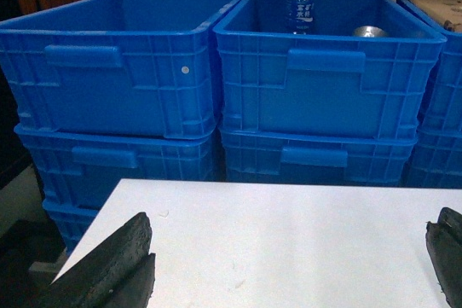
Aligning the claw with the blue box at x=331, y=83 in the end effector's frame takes 0.090 metres right and 0.112 metres down.
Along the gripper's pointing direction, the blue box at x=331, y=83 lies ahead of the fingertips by 0.389 metres.
